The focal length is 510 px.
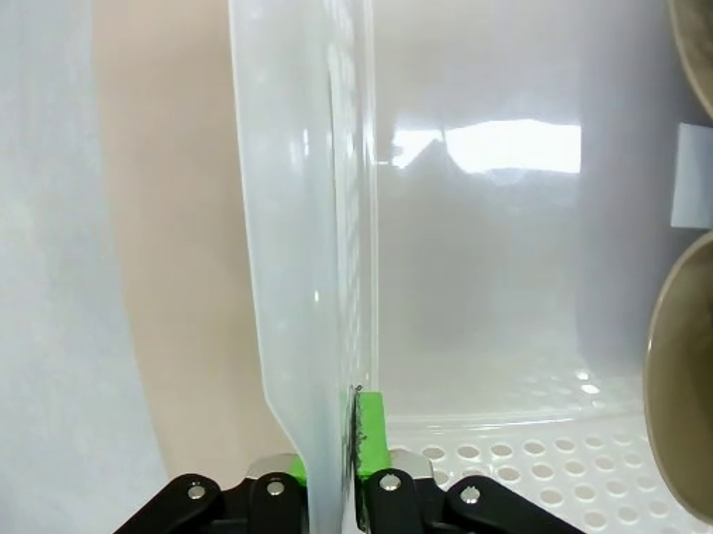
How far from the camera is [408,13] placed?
16.4cm

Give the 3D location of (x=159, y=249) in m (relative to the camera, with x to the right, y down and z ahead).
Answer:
(-0.077, -0.007, 0.190)

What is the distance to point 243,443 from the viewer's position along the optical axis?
216 millimetres

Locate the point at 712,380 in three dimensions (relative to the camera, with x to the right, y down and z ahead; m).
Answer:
(0.147, 0.046, 0.171)

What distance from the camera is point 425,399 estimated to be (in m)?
0.21

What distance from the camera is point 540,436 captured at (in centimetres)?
20.4

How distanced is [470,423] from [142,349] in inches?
5.78

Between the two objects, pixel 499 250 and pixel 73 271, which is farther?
pixel 73 271

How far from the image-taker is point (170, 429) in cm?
22.0

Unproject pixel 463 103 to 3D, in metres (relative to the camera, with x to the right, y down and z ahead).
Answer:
(0.039, -0.059, 0.174)

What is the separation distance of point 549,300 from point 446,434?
72 mm

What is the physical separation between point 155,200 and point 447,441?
0.509ft

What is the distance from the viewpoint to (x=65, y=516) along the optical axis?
134.7 cm

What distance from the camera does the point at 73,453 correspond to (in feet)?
3.94

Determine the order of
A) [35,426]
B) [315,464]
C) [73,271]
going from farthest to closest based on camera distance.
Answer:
[35,426] → [73,271] → [315,464]

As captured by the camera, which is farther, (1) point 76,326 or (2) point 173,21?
(1) point 76,326

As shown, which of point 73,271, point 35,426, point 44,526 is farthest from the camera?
point 44,526

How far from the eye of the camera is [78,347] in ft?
3.46

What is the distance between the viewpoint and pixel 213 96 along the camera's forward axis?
169mm

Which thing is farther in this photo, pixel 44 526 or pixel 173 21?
pixel 44 526

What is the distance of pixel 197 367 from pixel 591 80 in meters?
0.20

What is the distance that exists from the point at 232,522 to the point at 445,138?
0.14 metres

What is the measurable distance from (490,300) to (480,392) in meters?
0.04
